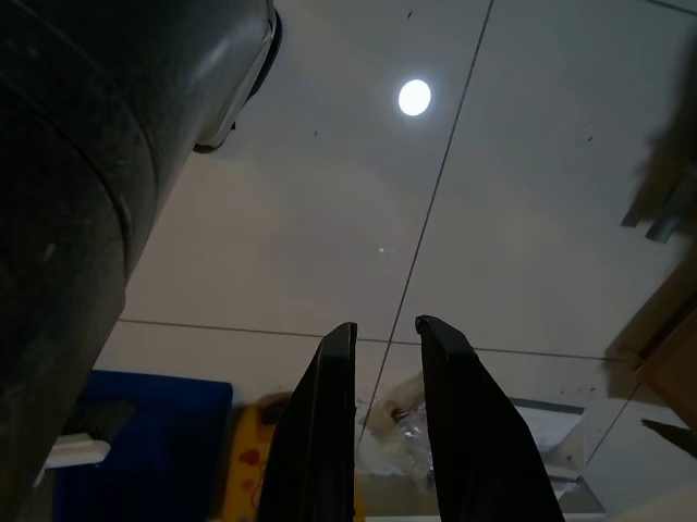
Prompt: Is point <20, 294> nearer the camera than point <379, 252> is? Yes or no?
Response: Yes.

Prompt: Is point <58, 230> nearer the camera than point <623, 220> is? Yes or no?
Response: Yes.

Prompt: Is point <321, 370> nearer the camera than point <363, 191> is? Yes or no?
Response: Yes.

Prompt: How far is point <363, 191> from point <379, 252>? No need to be exact.
Response: Close to 10cm.

